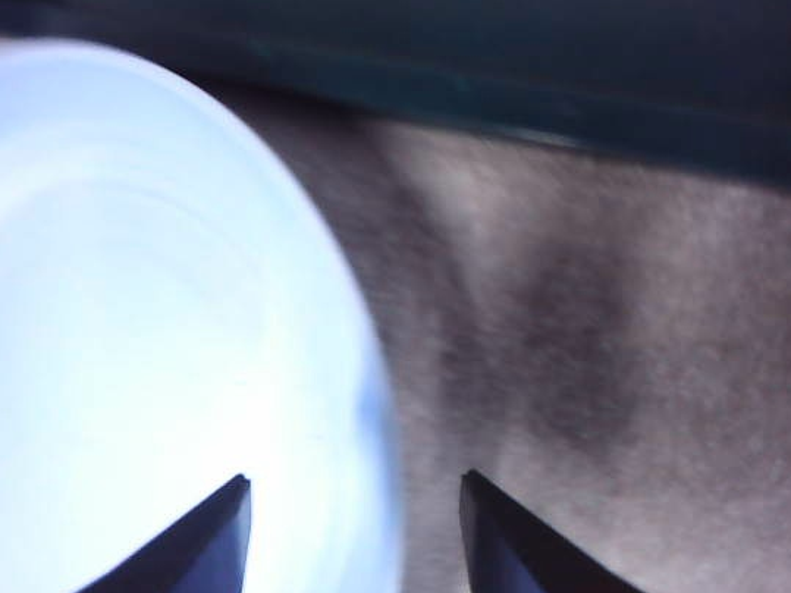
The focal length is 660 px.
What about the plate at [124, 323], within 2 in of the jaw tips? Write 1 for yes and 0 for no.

0

